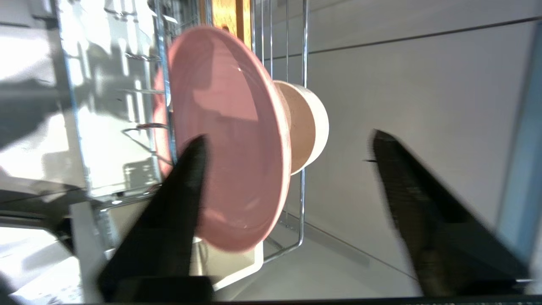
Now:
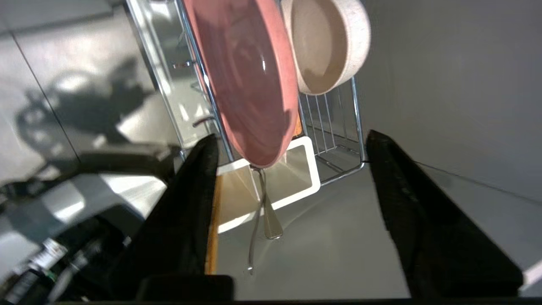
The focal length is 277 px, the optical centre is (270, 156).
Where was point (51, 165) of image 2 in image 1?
out of view
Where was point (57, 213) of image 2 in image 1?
out of view
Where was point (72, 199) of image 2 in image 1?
out of view
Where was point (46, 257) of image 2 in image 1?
out of view
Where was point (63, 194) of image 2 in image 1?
out of view
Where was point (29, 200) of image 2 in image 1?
out of view
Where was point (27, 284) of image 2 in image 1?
out of view
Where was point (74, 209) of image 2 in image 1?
out of view
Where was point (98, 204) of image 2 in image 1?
out of view
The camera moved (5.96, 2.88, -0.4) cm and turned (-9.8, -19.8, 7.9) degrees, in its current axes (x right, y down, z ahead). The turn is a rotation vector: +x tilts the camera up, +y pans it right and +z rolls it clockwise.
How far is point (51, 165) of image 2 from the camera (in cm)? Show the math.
In image 1: out of view, so can't triangulate
Depth by eye ≈ 74.5 cm
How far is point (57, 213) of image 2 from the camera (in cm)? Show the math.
In image 1: out of view, so can't triangulate
Depth by eye ≈ 56.0 cm
